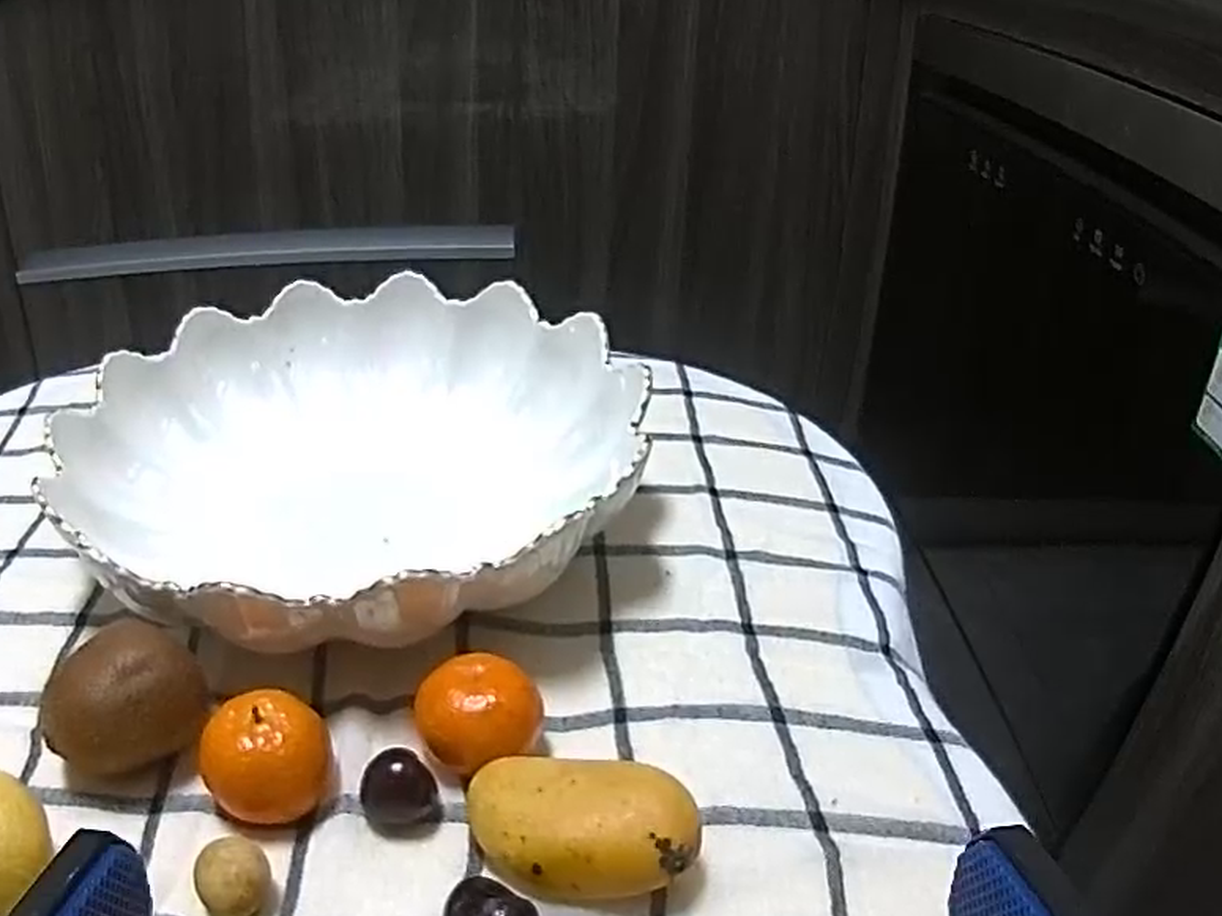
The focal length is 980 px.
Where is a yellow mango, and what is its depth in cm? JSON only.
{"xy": [573, 828], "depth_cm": 28.7}
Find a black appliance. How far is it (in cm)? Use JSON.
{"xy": [1098, 259], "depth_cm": 56.6}
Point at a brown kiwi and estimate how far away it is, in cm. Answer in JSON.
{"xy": [125, 700], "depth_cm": 31.5}
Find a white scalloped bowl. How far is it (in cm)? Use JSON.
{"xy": [406, 458], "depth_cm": 51.2}
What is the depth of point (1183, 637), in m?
0.49
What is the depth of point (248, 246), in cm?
98.4
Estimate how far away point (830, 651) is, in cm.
40.1
